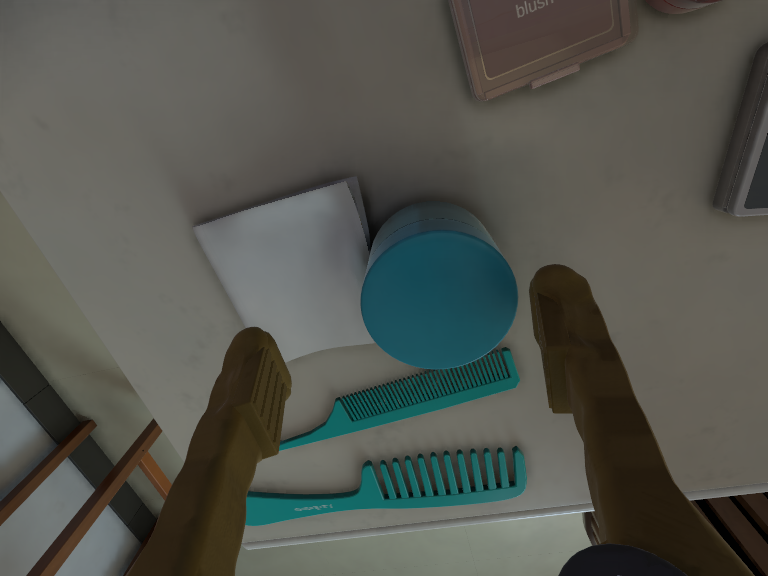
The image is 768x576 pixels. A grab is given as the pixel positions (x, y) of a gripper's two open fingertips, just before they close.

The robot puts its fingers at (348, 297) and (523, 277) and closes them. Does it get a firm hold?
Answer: Yes

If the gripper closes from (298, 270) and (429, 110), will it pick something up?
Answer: No

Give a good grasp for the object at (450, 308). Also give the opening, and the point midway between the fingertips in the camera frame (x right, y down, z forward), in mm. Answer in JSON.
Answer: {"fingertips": [[344, 288], [526, 258]], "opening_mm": 82, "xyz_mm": [22, -6, 171]}

